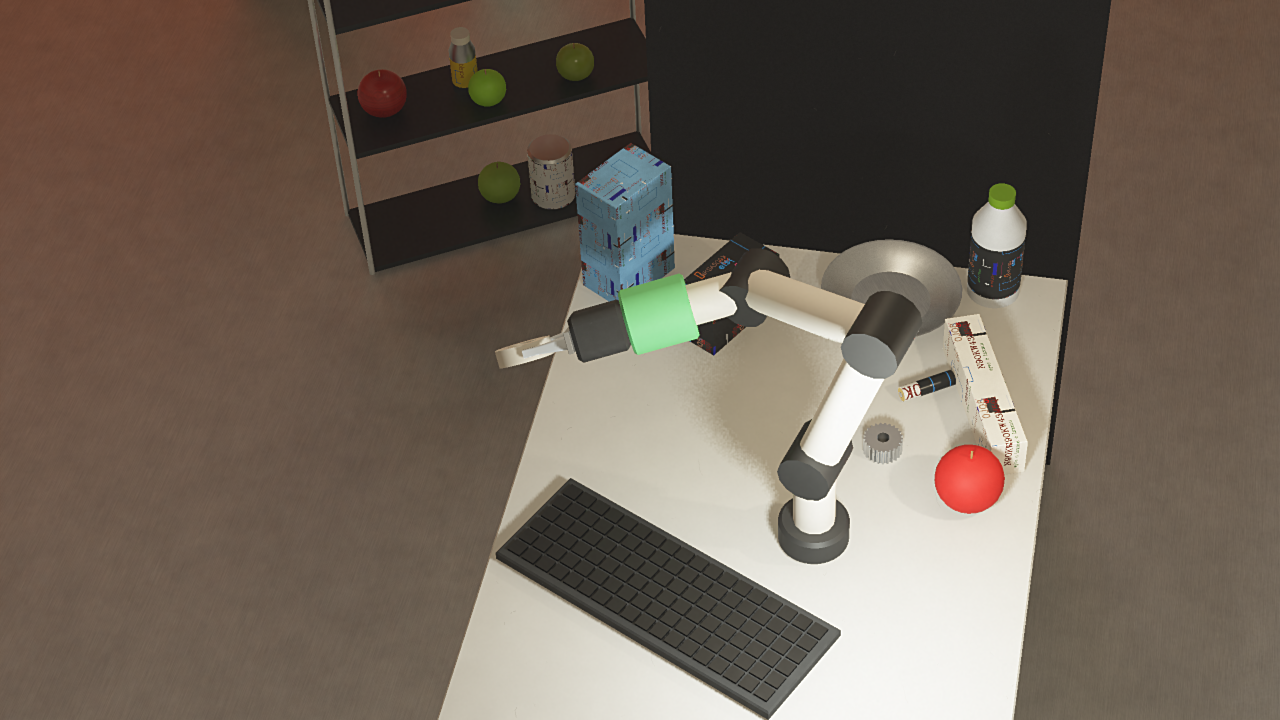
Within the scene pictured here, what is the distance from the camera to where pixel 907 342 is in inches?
90.19

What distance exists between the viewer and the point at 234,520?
11.782 ft

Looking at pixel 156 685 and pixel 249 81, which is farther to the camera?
pixel 249 81

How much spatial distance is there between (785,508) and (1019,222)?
452 millimetres

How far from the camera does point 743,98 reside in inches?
126.17

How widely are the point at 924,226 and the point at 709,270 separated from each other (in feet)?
2.069

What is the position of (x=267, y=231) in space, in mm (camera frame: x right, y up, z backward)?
(-626, 216, -4023)

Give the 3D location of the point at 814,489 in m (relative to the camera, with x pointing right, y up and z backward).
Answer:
(0.180, -0.133, -2.467)

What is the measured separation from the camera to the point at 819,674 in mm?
2457

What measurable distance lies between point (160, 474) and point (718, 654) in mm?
1454

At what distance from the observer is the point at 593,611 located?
8.233 ft

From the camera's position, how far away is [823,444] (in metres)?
2.425

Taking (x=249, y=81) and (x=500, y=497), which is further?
(x=249, y=81)

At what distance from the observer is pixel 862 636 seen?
248.7 centimetres

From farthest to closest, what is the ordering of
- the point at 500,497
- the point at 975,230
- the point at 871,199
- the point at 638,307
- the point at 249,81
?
the point at 249,81
the point at 500,497
the point at 871,199
the point at 975,230
the point at 638,307

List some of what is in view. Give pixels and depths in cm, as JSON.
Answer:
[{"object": "plate", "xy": [898, 275], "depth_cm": 284.4}, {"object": "battery", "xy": [927, 385], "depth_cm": 270.4}]

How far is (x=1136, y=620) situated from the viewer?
11.155ft

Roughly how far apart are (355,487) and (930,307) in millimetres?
1156
